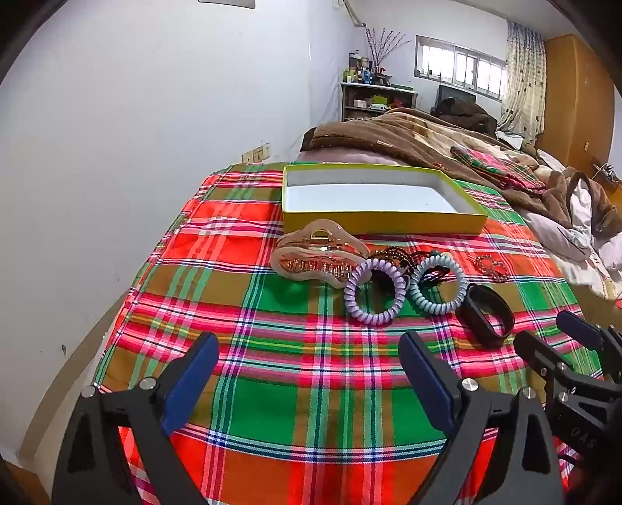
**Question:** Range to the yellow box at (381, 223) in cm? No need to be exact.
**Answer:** 26

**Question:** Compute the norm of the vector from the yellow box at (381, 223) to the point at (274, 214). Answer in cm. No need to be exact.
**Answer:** 14

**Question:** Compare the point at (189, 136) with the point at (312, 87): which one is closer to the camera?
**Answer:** point at (189, 136)

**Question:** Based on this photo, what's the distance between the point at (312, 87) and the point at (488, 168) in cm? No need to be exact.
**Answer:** 149

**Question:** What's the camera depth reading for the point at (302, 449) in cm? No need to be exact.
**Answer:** 12

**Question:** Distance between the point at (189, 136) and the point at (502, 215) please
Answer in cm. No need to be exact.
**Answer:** 107

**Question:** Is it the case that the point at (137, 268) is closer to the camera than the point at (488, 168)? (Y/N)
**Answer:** N

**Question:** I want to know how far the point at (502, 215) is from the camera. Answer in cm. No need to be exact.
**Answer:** 32

